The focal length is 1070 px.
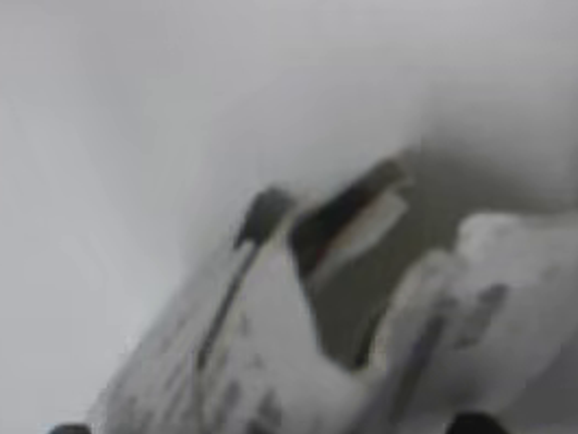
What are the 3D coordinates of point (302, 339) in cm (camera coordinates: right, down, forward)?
(0.1, 1.2, 10.2)

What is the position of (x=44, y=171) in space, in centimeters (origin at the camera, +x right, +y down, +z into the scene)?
(-3.2, -0.6, 13.9)

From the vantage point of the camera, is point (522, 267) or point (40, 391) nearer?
point (522, 267)

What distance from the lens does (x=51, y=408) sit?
0.153 meters

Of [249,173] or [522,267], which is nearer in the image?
[522,267]

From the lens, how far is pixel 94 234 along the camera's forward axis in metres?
0.140

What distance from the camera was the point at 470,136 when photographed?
0.122 meters

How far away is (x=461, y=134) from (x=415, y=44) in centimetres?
1.1

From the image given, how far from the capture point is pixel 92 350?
5.80 inches

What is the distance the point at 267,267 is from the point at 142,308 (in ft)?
0.141

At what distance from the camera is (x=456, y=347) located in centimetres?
10.9

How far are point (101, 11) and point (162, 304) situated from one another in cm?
3.8

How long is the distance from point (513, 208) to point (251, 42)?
3.6 centimetres

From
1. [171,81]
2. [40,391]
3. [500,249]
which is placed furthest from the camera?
[40,391]

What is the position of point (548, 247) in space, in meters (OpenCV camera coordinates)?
(0.026, 0.003, 0.108)

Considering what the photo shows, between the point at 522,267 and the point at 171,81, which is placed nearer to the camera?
the point at 522,267

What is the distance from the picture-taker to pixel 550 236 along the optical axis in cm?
11.0

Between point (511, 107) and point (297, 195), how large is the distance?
0.028 metres

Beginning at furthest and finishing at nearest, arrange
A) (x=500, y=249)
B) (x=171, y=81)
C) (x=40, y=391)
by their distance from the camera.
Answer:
(x=40, y=391)
(x=171, y=81)
(x=500, y=249)

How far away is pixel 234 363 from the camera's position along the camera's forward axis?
0.102 metres

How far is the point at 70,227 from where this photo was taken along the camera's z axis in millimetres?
141

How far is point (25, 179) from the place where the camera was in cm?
14.0

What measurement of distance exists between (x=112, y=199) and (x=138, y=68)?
18 millimetres
